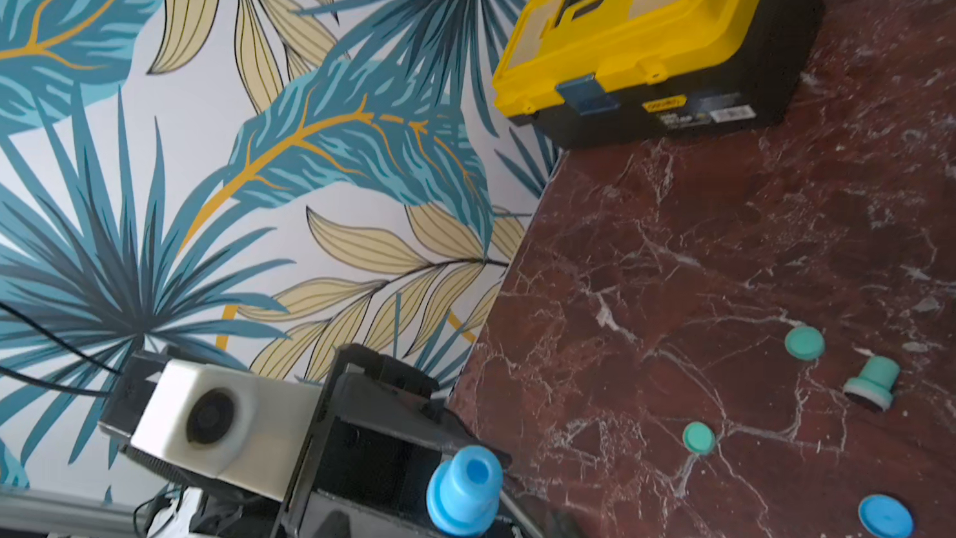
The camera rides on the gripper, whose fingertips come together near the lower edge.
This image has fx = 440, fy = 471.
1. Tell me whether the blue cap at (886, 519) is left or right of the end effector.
right
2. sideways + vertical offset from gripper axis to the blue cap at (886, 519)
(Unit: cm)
right by 31.0 cm / down by 18.7 cm
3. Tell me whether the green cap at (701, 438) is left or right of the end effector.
right
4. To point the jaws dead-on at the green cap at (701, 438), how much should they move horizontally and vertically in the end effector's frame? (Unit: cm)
right by 24.5 cm / down by 22.3 cm
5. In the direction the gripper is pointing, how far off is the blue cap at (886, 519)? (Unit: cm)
14.4 cm
